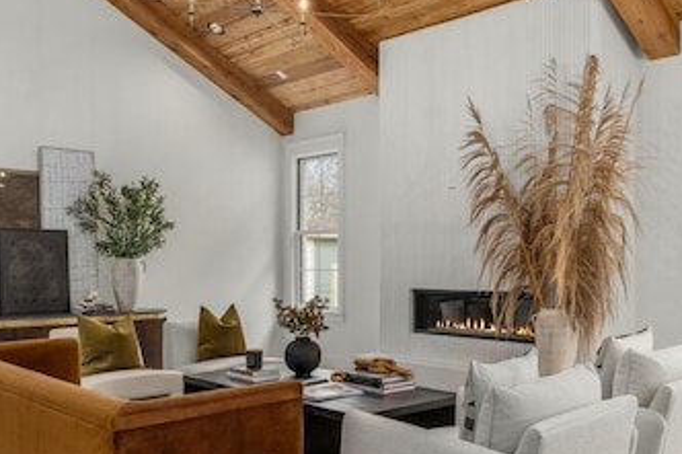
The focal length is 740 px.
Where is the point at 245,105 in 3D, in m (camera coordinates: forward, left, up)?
(7.86, 1.01, 1.27)

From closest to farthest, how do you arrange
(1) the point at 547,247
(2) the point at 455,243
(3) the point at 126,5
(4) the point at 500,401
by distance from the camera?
1. (4) the point at 500,401
2. (1) the point at 547,247
3. (2) the point at 455,243
4. (3) the point at 126,5

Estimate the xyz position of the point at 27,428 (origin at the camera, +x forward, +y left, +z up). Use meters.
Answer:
(2.80, 1.20, -0.78)

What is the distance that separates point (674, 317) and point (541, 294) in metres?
1.08

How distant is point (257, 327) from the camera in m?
7.92

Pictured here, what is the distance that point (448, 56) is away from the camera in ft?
19.4

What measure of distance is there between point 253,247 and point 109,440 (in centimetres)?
559

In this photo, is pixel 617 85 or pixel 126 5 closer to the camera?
pixel 617 85

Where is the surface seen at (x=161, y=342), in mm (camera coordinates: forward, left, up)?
(6491, 1588, -1021)

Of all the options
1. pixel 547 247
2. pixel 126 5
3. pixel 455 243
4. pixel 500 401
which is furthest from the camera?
pixel 126 5

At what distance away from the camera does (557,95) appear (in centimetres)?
516

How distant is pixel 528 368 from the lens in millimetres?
2882

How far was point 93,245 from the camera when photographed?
6.64 m

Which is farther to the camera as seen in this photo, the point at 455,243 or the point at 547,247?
the point at 455,243

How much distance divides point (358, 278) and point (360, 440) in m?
4.47

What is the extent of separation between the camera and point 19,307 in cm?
606

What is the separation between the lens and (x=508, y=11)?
18.1 ft

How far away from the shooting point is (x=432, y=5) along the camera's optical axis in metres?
5.83

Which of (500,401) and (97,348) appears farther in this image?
(97,348)

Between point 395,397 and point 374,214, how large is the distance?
3.34 meters

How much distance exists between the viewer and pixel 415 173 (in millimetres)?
6101

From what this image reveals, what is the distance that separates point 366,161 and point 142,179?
7.04ft

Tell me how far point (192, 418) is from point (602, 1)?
158 inches
